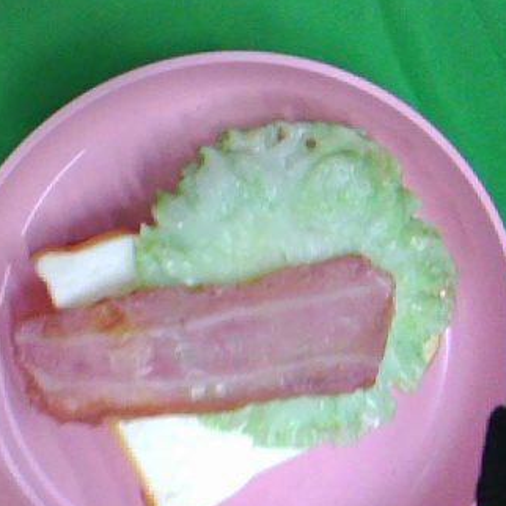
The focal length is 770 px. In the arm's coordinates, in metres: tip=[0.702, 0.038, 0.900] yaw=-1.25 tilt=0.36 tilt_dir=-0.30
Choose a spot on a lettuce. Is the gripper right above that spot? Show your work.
Lettuce: at (285, 194)
Spot straight below the gripper: (70, 329)
Error right in the image ≈ 0.072 m
Error up in the image ≈ 0.046 m
Image right, in the arm's axes = (cos(yaw), sin(yaw)) = (cos(-1.25), sin(-1.25)) = (0.315, -0.949)
Image up, in the arm's axes = (-sin(yaw), cos(yaw)) = (0.949, 0.315)
Move = error right × image right + error up × image up = 0.072 × (0.315, -0.949) + 0.046 × (0.949, 0.315) = (0.066, -0.054) m
Target = tip + move = (0.702, 0.038) + (0.066, -0.054) = (0.768, -0.016) m
Length of the move = √(0.066² + (-0.054)²) = 0.085 m
Lined up (within 0.02 m)? 0.085 ≥ 0.02, so no
